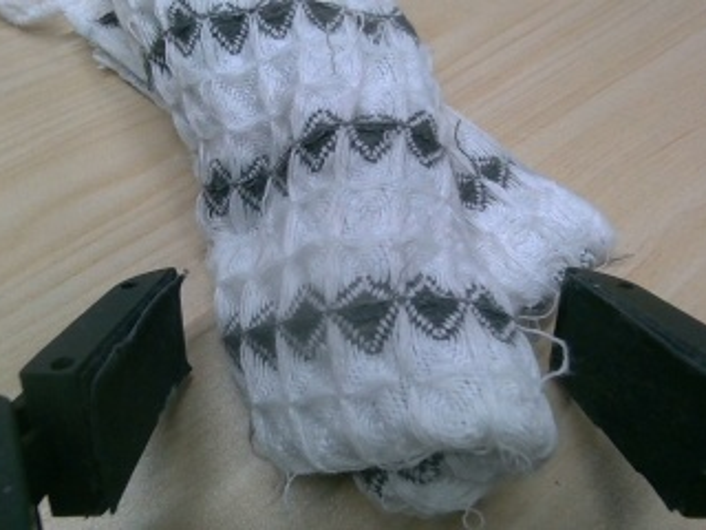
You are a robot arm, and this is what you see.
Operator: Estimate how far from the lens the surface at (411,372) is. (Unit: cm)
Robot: Maybe 7.4 cm.
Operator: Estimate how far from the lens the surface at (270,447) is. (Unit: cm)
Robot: Maybe 8.7 cm.
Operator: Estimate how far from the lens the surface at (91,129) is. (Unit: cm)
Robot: Maybe 13.4 cm.
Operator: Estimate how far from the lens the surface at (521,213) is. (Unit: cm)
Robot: Maybe 11.1 cm.
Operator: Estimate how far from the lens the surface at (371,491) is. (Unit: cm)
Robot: Maybe 8.7 cm.
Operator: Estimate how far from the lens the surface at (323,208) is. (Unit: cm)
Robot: Maybe 8.9 cm.
